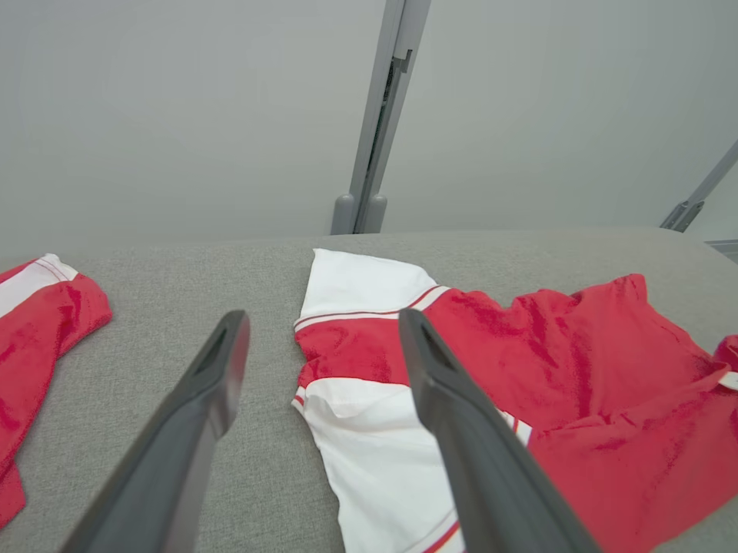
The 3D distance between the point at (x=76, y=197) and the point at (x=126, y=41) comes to 263 millimetres.
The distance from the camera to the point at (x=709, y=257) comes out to 607 millimetres.
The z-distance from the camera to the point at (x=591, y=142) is 857 millimetres.
